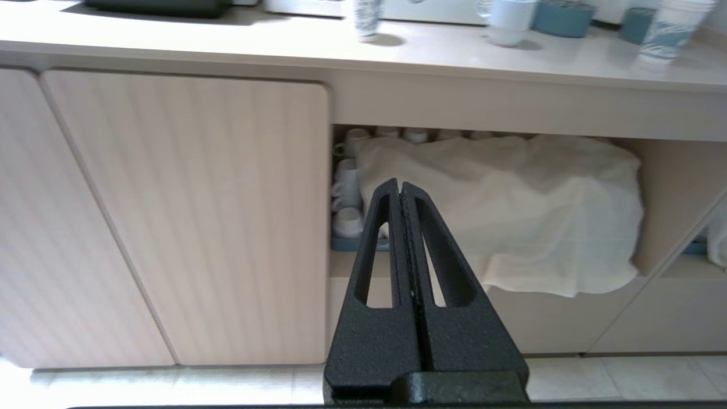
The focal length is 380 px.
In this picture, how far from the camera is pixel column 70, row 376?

I'd estimate 103.6cm.

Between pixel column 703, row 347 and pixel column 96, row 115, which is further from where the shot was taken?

It would be pixel column 703, row 347.

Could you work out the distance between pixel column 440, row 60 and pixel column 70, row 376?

Approximately 123.6cm.

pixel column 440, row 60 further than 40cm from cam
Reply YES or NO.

YES

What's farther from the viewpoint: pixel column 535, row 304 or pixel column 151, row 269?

I think pixel column 535, row 304.

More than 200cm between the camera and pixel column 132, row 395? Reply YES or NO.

NO

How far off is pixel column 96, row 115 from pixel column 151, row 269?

About 34.7cm apart.

